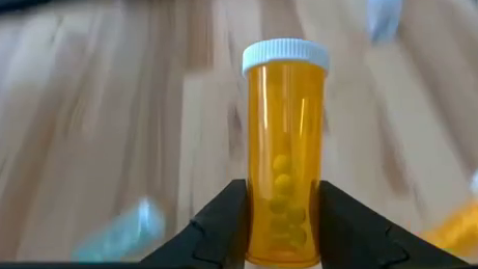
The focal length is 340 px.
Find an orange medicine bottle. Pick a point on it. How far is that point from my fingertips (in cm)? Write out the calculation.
Where the fingertips would meet: pixel (286, 197), depth: about 11.0 cm
Orange medicine bottle: pixel (286, 62), depth: about 9.3 cm
Forward = object depth - fingertip depth = 9.3 - 11.0 = -1.7 cm
Right of the fingertips: about -0.1 cm
Down from the fingertips: about -4.0 cm
Straight-line distance = sqrt(forward^2 + right^2 + down^2) = sqrt((-1.7)^2 + (-0.1)^2 + (-4.0)^2) = 4.3 cm
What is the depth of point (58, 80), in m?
0.376
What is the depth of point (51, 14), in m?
0.462
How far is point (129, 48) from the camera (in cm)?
39.0
